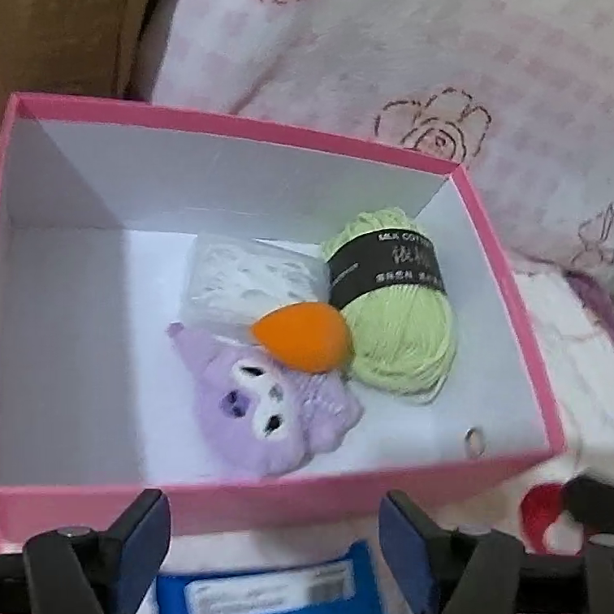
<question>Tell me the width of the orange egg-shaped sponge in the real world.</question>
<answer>I'd estimate 47 millimetres.</answer>
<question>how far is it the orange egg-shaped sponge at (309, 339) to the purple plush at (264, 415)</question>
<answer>Approximately 50 millimetres.</answer>
